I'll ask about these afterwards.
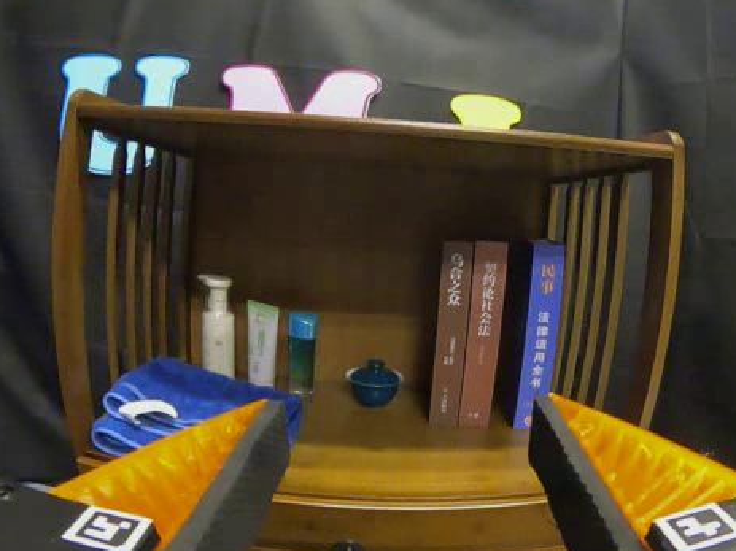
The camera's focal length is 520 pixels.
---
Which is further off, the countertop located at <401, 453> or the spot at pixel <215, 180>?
the spot at pixel <215, 180>

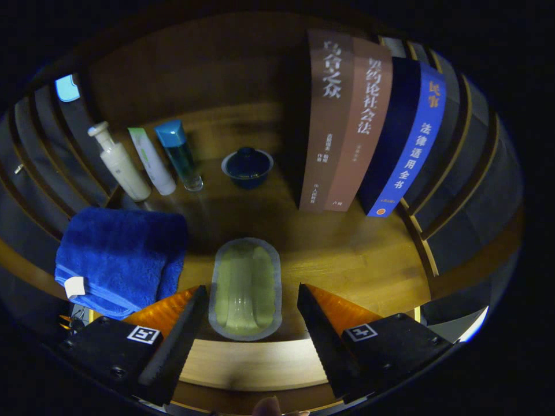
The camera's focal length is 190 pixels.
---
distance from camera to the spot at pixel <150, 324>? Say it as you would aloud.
seven centimetres

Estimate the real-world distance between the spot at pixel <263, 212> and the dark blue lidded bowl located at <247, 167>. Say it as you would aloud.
eight centimetres

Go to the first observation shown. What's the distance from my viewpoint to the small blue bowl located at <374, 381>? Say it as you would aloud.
sixty-six centimetres

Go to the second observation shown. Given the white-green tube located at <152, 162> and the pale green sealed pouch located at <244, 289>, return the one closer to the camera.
the pale green sealed pouch

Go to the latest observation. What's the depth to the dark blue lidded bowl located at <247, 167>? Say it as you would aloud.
twenty-six centimetres

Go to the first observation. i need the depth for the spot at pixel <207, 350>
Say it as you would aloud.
sixty-six centimetres

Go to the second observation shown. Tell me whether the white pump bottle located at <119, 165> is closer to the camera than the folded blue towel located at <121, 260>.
no

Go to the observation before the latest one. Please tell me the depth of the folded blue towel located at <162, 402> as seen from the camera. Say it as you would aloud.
forty-eight centimetres

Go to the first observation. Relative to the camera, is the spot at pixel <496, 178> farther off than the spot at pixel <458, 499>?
yes

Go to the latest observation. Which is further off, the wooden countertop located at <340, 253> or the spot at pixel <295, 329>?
the wooden countertop located at <340, 253>

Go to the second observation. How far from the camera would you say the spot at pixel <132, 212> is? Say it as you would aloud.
eighteen centimetres

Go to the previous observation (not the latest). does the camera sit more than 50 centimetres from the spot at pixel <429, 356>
yes

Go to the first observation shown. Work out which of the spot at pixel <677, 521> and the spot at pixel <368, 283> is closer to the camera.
the spot at pixel <677, 521>

